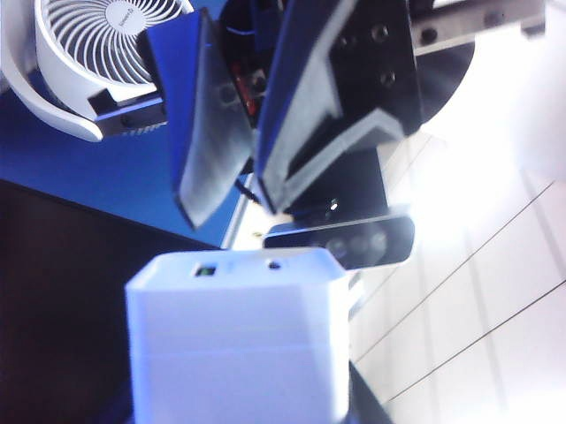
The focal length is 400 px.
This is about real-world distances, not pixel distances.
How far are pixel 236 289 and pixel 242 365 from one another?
0.02m

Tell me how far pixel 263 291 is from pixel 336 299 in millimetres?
16

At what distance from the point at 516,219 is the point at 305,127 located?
2.89 meters

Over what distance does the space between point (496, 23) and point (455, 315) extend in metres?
2.95

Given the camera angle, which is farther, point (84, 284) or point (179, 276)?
point (84, 284)

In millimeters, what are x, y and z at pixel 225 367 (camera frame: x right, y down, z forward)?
(-13, 33, 85)

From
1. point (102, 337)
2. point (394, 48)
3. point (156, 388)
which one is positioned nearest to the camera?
point (156, 388)

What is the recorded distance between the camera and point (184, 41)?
13.0 centimetres

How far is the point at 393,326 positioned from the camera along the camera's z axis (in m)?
3.44

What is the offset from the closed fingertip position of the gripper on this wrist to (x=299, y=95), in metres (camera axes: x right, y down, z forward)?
(0.012, -0.066, 0.006)

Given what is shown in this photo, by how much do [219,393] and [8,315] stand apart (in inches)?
12.66

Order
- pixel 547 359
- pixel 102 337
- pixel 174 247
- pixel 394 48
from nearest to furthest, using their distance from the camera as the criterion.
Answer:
pixel 394 48 < pixel 102 337 < pixel 174 247 < pixel 547 359

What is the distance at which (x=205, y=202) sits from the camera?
4.40 inches

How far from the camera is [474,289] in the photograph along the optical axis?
2701 mm

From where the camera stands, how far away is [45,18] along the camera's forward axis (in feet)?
1.49

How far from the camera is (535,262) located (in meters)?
2.32

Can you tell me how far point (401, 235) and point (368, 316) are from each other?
393.9cm

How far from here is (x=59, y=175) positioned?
0.58 meters

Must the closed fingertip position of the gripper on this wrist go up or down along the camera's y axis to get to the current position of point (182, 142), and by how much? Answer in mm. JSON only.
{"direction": "up", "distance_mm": 55}

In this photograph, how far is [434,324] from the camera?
2.94 metres

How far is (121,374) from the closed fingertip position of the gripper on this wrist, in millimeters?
270

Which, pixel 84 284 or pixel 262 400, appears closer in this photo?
pixel 262 400

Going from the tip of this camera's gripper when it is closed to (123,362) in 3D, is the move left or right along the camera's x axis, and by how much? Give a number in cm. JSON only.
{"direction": "left", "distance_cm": 12.3}

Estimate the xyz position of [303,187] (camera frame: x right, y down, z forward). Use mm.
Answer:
(4, -6, 108)

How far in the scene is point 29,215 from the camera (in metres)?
0.39

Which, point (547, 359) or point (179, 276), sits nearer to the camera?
point (179, 276)

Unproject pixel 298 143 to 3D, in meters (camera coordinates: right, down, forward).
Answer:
(0.003, -0.018, 0.106)
